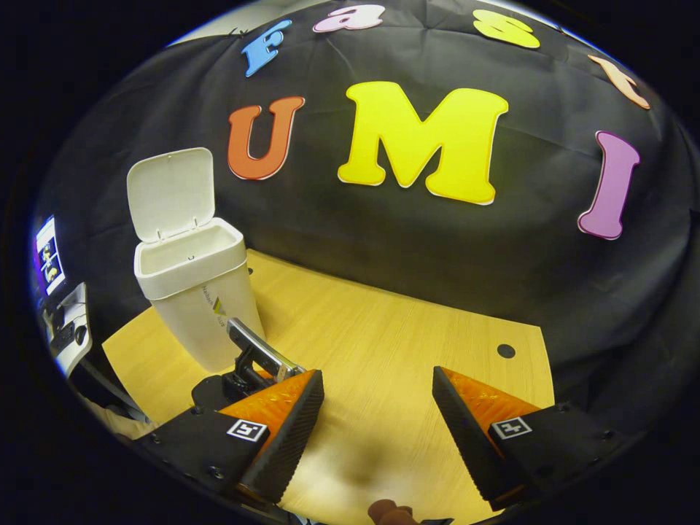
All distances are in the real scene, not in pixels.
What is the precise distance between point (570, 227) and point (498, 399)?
51.8cm

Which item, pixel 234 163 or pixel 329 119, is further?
pixel 234 163

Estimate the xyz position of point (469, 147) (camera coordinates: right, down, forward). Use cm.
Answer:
(23.7, -27.4, 38.0)

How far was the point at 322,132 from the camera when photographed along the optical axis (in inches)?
19.87

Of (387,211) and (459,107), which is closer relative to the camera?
(459,107)

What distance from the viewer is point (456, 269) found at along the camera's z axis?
53.6 centimetres

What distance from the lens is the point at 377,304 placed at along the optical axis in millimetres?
639

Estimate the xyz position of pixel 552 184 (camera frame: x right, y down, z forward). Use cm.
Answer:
(41.7, -19.5, 32.5)

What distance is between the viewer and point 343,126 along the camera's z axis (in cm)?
47.6

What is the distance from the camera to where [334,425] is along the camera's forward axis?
1.045ft

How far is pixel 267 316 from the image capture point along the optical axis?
0.580 metres

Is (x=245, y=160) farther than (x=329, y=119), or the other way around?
(x=245, y=160)

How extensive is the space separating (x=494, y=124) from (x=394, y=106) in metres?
0.223

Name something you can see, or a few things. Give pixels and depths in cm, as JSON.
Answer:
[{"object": "bin", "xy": [192, 292], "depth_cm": 30.8}]

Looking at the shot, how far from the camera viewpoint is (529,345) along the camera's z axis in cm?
45.4

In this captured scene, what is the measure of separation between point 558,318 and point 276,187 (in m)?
0.938

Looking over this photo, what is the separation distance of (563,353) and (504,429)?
803 millimetres

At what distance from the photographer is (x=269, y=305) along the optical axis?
62.0 centimetres
